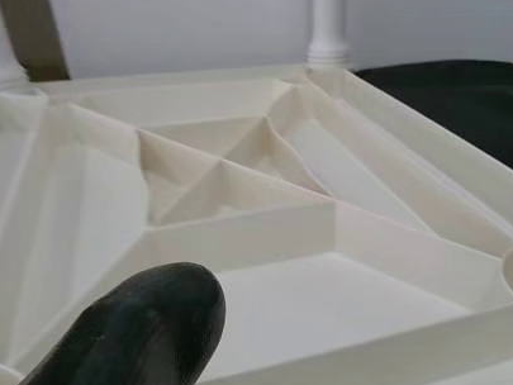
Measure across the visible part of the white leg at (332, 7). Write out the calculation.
Real size ≈ 3.2 cm
Edges: (312, 7), (345, 7)
Size in the image = 345 − 312 = 33 px
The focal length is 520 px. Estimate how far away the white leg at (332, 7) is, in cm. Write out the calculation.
Depth = focal length × real size / size in the image = 520 × 3.2 / 33 = 50.4 cm
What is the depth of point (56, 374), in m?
0.062
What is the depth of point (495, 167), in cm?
27.4
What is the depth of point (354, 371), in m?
0.161
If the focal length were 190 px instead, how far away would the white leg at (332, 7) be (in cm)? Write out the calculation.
Depth = focal length × real size / size in the image = 190 × 3.2 / 33 = 18.4 cm
